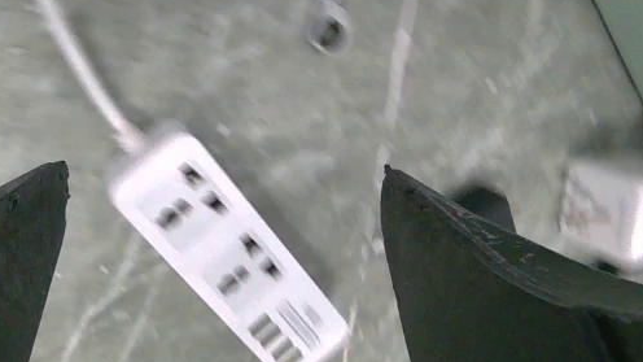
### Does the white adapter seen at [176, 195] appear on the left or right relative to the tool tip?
Left

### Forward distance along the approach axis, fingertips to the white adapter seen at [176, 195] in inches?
Approx. 2.2 in

